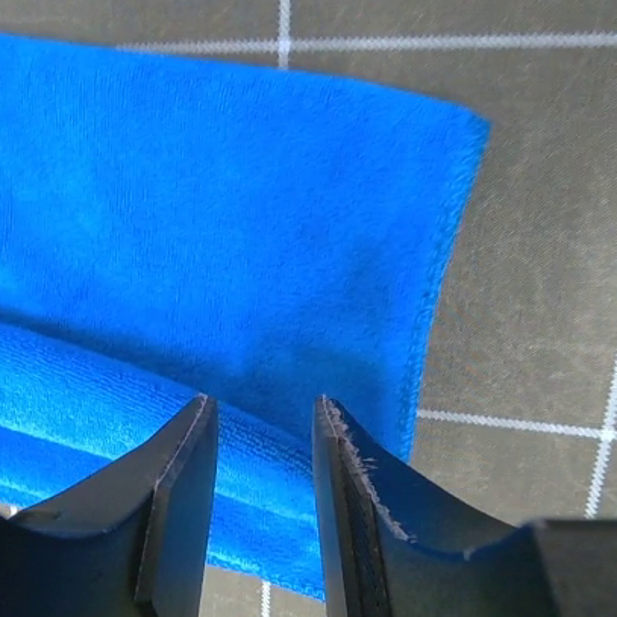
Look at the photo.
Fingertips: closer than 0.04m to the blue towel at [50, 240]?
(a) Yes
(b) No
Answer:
(b)
